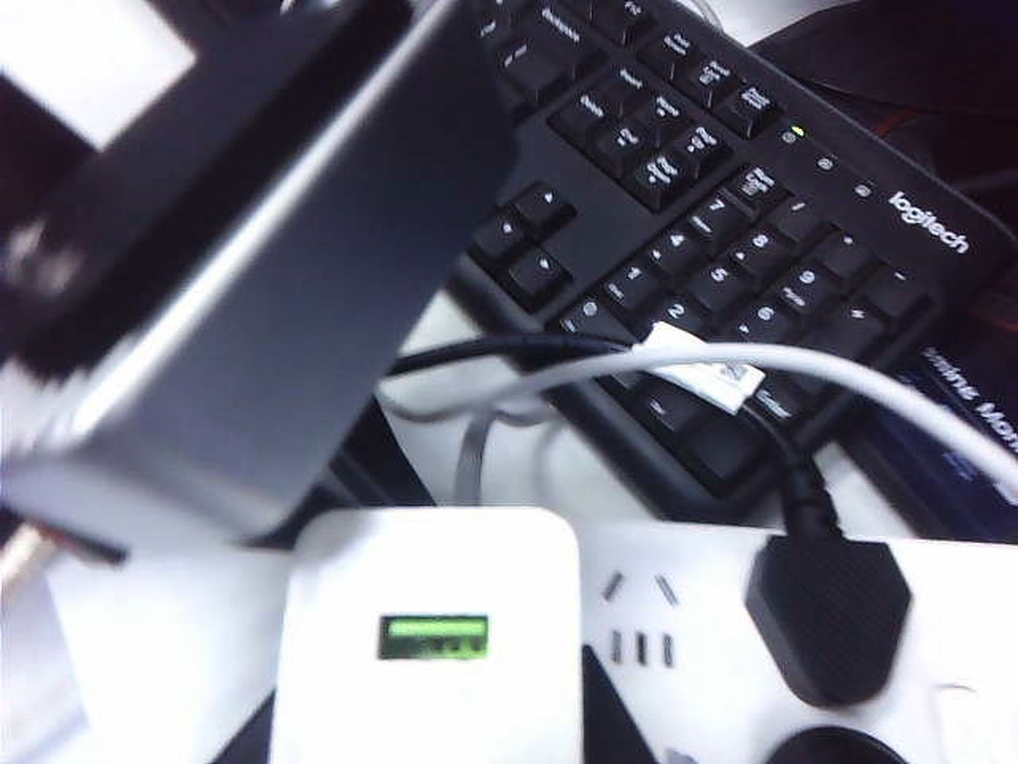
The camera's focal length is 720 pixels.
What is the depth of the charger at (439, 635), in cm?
7.8
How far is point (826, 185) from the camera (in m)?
0.248
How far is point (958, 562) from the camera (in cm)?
18.7
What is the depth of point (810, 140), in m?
0.256
